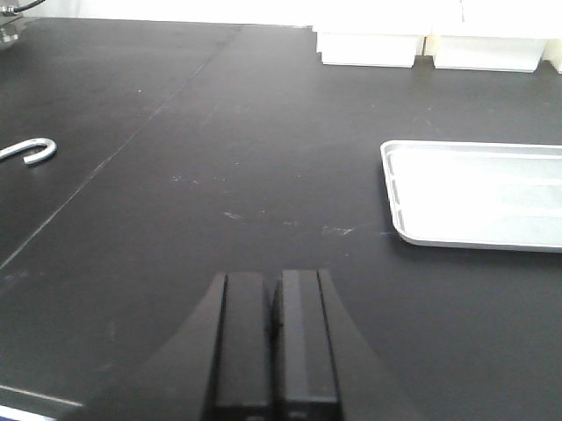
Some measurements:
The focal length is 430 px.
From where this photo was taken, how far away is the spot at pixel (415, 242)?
Approximately 31.7 cm.
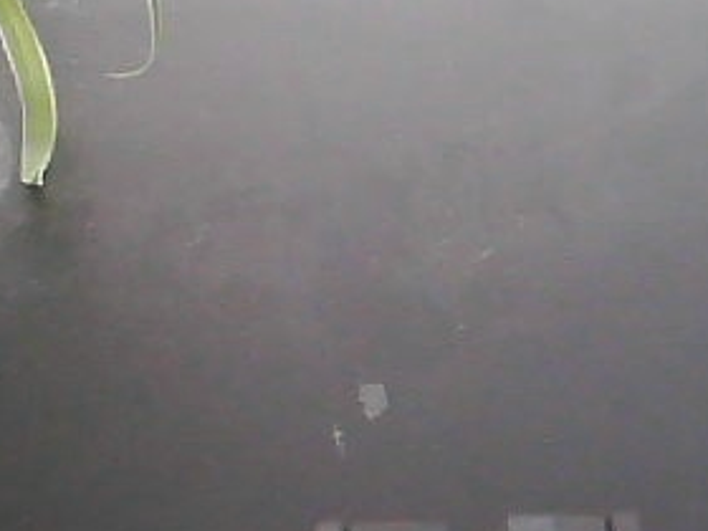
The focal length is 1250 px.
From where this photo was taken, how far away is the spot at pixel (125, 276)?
Approximately 41.1 cm.
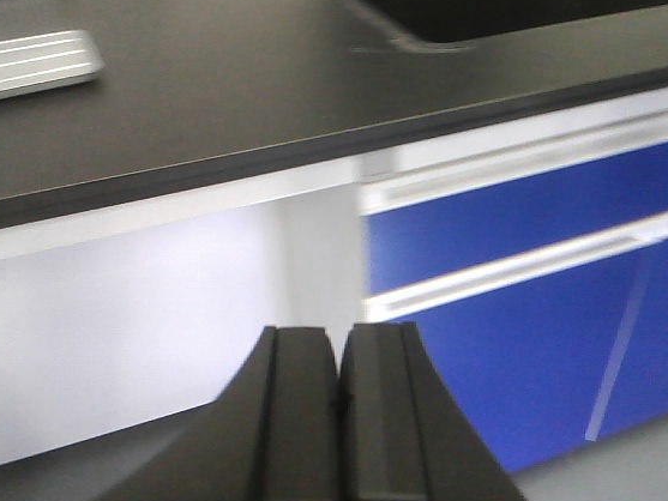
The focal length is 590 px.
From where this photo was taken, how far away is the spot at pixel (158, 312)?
Approximately 110.9 cm.
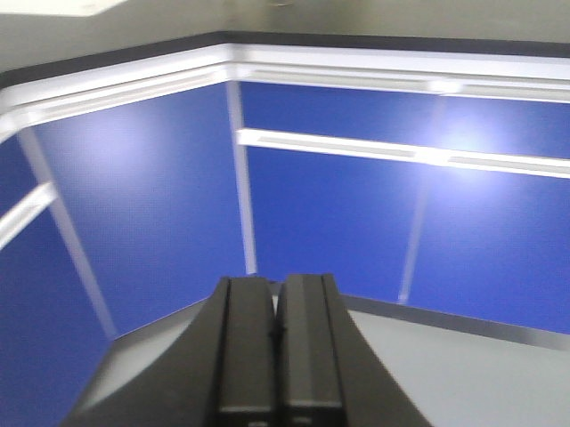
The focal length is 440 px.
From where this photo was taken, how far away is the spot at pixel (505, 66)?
Approximately 68.9 cm.
